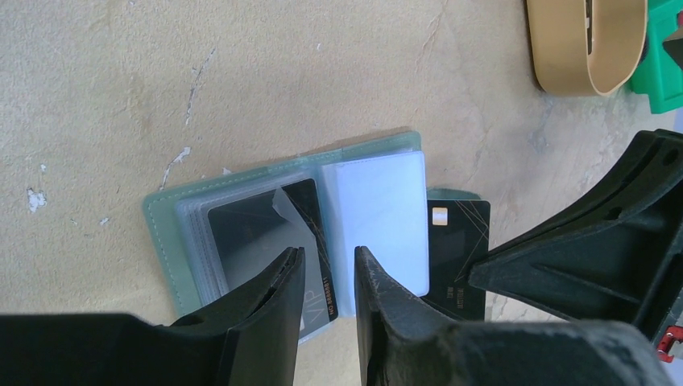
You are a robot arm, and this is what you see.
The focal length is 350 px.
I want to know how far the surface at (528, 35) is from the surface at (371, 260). 25.2 centimetres
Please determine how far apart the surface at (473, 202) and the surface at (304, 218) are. 10.1 centimetres
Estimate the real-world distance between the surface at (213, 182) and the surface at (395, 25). 13.6 centimetres
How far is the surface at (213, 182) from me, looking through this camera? 16.3 centimetres
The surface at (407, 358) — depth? 4.5 centimetres
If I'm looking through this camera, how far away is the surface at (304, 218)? 17.6 centimetres
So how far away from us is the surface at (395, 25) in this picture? 20.2 centimetres
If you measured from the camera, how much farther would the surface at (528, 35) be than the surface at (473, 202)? 6.8 centimetres
